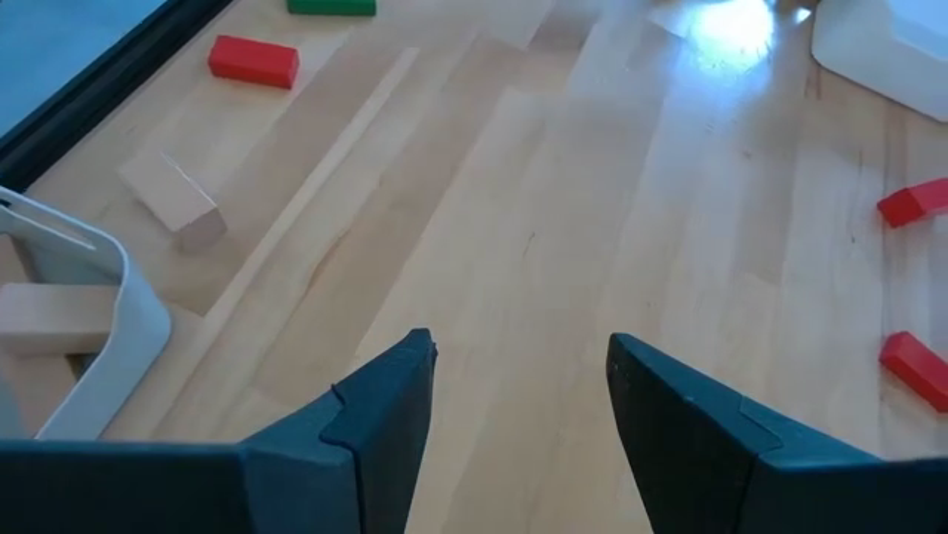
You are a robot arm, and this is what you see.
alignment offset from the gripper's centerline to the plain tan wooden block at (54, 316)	22.9 centimetres left, 4.9 centimetres down
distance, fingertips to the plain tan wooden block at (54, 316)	26.5 centimetres
